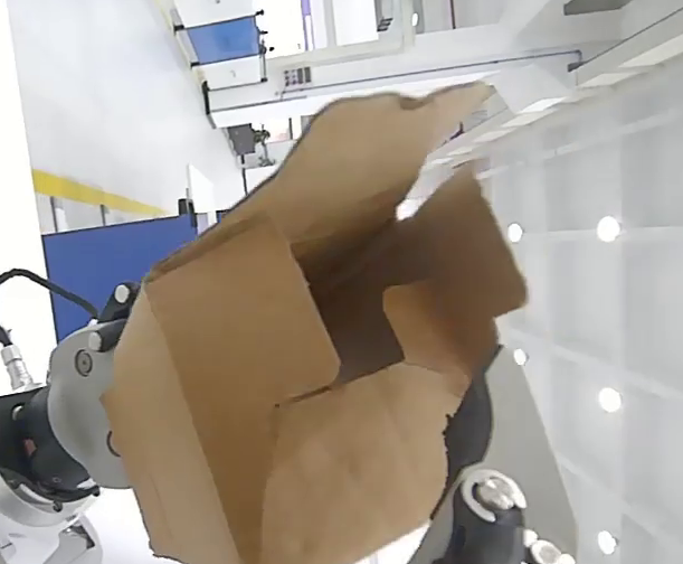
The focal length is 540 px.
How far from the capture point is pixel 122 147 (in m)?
3.35

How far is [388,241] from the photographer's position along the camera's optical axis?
14.8 cm

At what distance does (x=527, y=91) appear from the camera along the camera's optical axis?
6568 millimetres

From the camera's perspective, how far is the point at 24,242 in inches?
22.10

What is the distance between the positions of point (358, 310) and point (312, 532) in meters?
0.06

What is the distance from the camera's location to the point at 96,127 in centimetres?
291.0

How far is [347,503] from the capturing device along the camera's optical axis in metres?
0.12

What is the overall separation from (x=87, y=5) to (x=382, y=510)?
3616 mm

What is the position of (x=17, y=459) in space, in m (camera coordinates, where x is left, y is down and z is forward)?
(0.152, 0.084, 0.222)

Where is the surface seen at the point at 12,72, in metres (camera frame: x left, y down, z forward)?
(0.385, -0.257, 0.581)

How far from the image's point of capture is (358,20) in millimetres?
6899

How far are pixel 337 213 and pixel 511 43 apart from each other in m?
7.05

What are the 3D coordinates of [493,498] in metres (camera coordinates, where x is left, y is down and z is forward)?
(-0.023, 0.034, 0.088)

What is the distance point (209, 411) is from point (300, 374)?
0.02 meters

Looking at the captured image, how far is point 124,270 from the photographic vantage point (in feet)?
3.73

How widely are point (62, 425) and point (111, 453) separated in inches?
1.05

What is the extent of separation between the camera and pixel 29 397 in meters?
0.24
